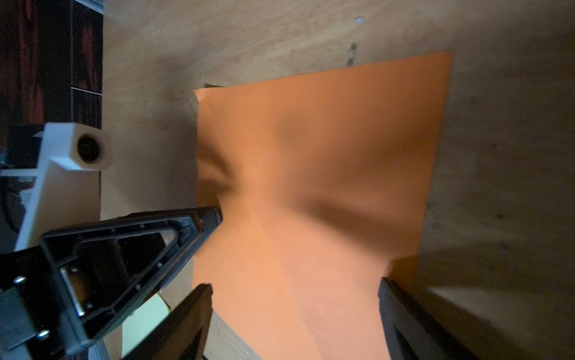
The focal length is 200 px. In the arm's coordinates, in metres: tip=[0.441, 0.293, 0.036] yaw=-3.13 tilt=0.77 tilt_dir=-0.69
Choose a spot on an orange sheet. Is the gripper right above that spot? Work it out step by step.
Orange sheet: pixel (316, 148)
Spot straight below the gripper: (320, 272)
Error right in the image ~ -0.002 m
Error up in the image ~ 0.067 m
Image right, in the arm's axes = (cos(yaw), sin(yaw)) = (cos(-3.13), sin(-3.13)) = (-1.000, -0.012)
Image up, in the arm's axes = (-sin(yaw), cos(yaw)) = (0.012, -1.000)
Move = error right * image right + error up * image up = -0.002 * (-1.000, -0.012) + 0.067 * (0.012, -1.000) = (0.003, -0.067) m
Target = tip + move = (0.441, 0.293) + (0.003, -0.067) = (0.444, 0.226) m
Distance to move = sqrt(0.003**2 + (-0.067)**2) = 0.067 m
Lined up (within 0.02 m)? 0.067 >= 0.02, so no
